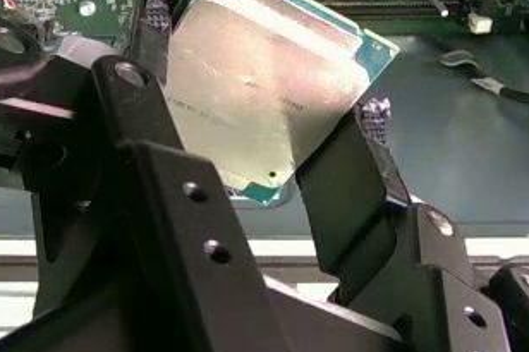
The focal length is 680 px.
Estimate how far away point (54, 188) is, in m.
0.112
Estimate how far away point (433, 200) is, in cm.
24.7
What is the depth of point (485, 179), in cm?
25.6
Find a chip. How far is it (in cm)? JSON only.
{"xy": [263, 64], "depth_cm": 14.6}
